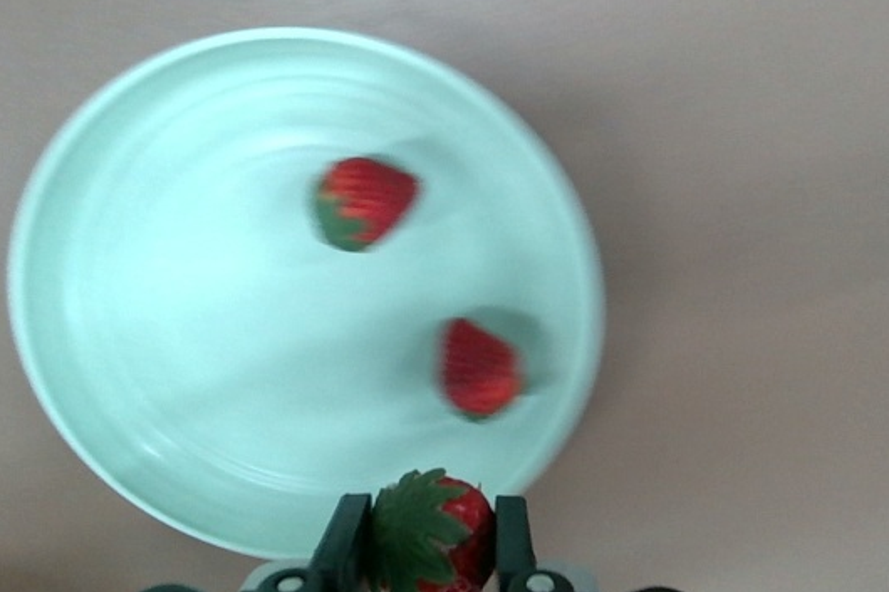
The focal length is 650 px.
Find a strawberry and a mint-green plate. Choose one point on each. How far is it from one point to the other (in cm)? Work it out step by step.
Strawberry: pixel (430, 557), depth ≈ 13.8 cm
Mint-green plate: pixel (237, 368), depth ≈ 24.5 cm
Gap in the image plane ≈ 8.4 cm
Depth gap = 24.5 - 13.8 = 10.7 cm
Total distance = √(gap in the image plane² + depth gap²) = √(8.4² + 10.7²) = 13.6 cm
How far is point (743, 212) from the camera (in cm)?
24.9
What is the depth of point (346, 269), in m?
0.237
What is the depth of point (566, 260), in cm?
23.1
